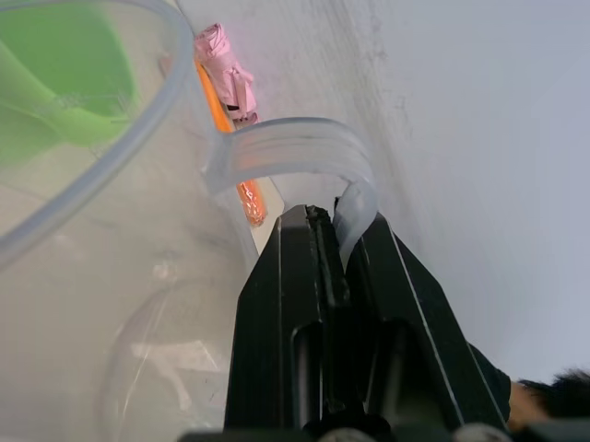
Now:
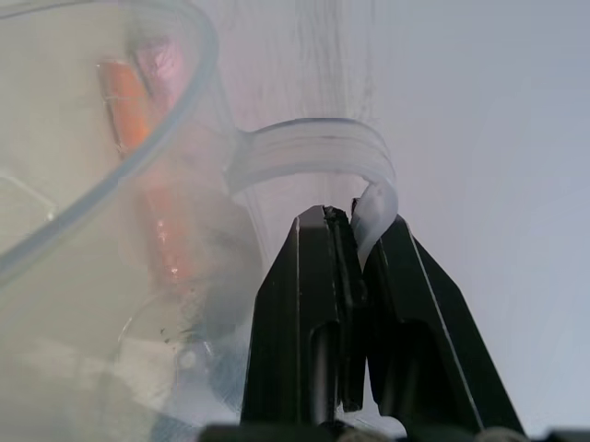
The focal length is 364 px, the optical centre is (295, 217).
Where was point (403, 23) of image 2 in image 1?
out of view
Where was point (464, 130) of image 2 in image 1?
[471, 40]
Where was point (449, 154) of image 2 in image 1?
[463, 65]
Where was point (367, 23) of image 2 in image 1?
out of view
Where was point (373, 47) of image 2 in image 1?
out of view
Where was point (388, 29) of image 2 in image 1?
out of view
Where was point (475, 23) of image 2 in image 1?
out of view
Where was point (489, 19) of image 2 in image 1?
out of view
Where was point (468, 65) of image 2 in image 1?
out of view
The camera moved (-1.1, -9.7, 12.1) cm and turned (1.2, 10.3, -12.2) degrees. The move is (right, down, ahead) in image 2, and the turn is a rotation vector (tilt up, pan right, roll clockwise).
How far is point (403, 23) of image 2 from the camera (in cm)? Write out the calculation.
Same point in image 1: out of view, so can't triangulate
Estimated depth ~ 49.8 cm
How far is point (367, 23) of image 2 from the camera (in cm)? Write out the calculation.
Same point in image 1: out of view, so can't triangulate
Estimated depth ~ 51.0 cm
